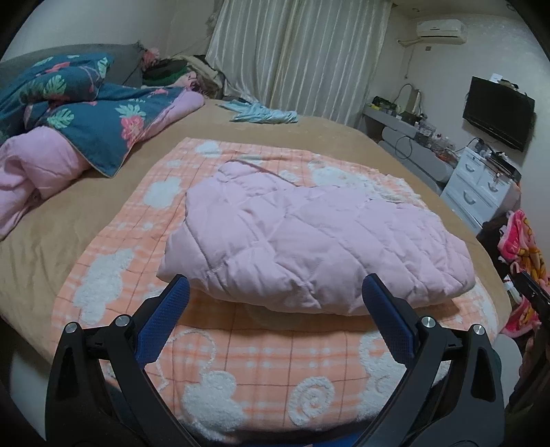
**Between the orange-and-white checked blanket near column 261, row 371 and the light blue cloth near column 265, row 115, which is further from where the shot was taken?
(A) the light blue cloth (B) the orange-and-white checked blanket**
A

**Ranking pixel column 313, row 284 and pixel column 292, row 58 by distance from the camera, which comes out farther?
(A) pixel column 292, row 58 (B) pixel column 313, row 284**
A

**Of the two, the pink quilted garment near column 309, row 240 and pixel column 170, row 55, which one is farther back?
(A) pixel column 170, row 55 (B) the pink quilted garment near column 309, row 240**
A

**i need the depth for pixel column 286, row 322
(A) 269 mm (B) 494 mm (C) 80 mm (D) 146 mm**
A

**does the camera sit more than 280 mm from pixel column 249, row 287
(A) Yes (B) No**
B

**I need to know which of pixel column 133, row 94 and pixel column 224, row 336 is farther from the camera.
(A) pixel column 224, row 336 (B) pixel column 133, row 94**
B

**What's the distance between the orange-and-white checked blanket near column 261, row 371 and the pink quilted garment near column 309, row 240?
(A) 50 mm (B) 77 mm (C) 180 mm (D) 118 mm**
C

